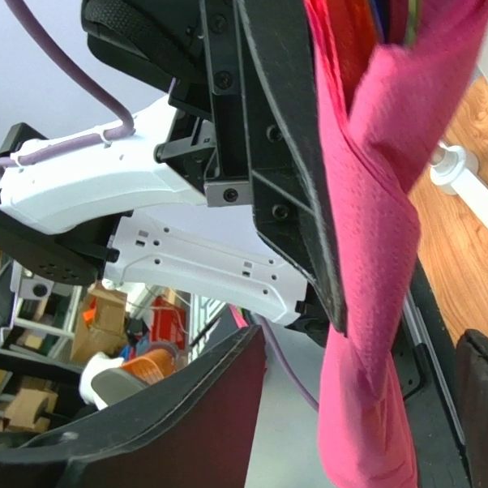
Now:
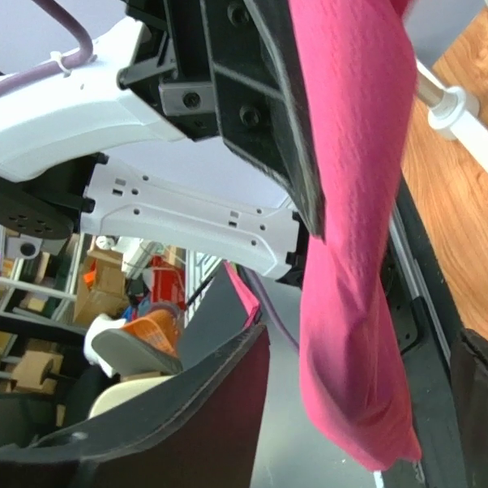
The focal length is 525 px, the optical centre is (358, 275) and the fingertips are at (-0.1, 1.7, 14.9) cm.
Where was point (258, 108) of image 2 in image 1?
[288, 206]
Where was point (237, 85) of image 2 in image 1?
[272, 191]
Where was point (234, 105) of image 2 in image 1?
[268, 203]
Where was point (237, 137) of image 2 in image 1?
[268, 229]
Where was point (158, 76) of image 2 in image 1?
[193, 155]
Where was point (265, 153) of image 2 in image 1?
[293, 247]
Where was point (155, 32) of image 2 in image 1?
[189, 115]
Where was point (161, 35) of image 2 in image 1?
[195, 118]
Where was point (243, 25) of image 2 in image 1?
[277, 142]
